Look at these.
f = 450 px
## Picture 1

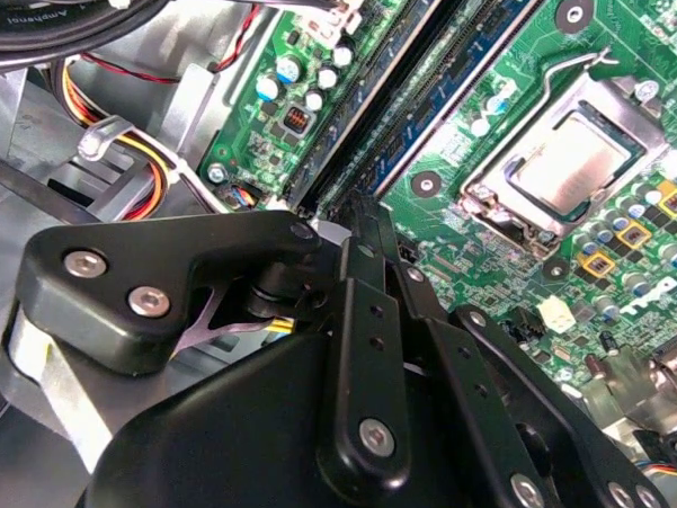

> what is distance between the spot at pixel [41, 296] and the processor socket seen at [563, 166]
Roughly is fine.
The segment joining the spot at pixel [41, 296] and the processor socket seen at [563, 166] has a length of 170 millimeters.
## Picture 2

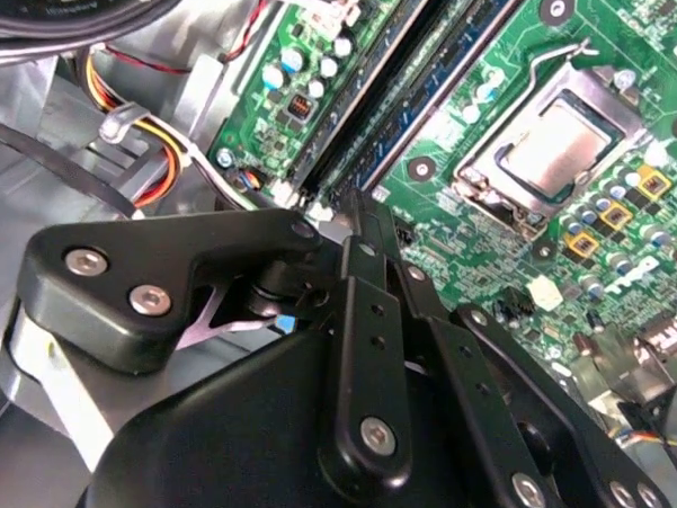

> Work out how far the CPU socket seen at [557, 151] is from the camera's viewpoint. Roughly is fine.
Along the camera's viewing axis, the CPU socket seen at [557, 151] is 180 millimeters out.
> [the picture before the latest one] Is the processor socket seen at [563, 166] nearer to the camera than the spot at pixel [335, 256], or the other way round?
In the depth comparison of the spot at pixel [335, 256] and the processor socket seen at [563, 166], the closer one is the spot at pixel [335, 256].
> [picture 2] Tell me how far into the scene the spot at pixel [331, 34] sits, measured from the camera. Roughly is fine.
The distance between the camera and the spot at pixel [331, 34] comes out to 144 millimeters.
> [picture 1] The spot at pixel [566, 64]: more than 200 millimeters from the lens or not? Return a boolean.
false
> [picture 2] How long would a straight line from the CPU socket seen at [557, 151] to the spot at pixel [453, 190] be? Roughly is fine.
In the real scene, the CPU socket seen at [557, 151] and the spot at pixel [453, 190] are separated by 43 millimeters, point to point.
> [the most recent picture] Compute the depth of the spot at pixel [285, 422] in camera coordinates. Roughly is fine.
In camera coordinates, the spot at pixel [285, 422] has a depth of 69 millimeters.
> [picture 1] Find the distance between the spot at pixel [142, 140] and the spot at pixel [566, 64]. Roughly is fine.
Measured point to point, the spot at pixel [142, 140] and the spot at pixel [566, 64] are 149 millimeters apart.
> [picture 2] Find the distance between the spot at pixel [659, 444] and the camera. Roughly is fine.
Looking through the camera, the spot at pixel [659, 444] is about 207 millimeters away.
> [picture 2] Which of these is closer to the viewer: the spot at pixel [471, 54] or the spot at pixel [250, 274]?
Looking at the spot at pixel [471, 54] and the spot at pixel [250, 274], the camera sits closer to the spot at pixel [250, 274].
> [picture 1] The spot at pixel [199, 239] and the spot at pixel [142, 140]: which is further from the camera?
Of the spot at pixel [199, 239] and the spot at pixel [142, 140], the more remote from the camera is the spot at pixel [142, 140].
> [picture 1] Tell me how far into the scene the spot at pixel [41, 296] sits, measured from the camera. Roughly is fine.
The spot at pixel [41, 296] lies at roughly 69 millimeters from the camera.
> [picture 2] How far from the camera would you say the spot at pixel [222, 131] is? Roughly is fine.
Along the camera's viewing axis, the spot at pixel [222, 131] is 187 millimeters out.
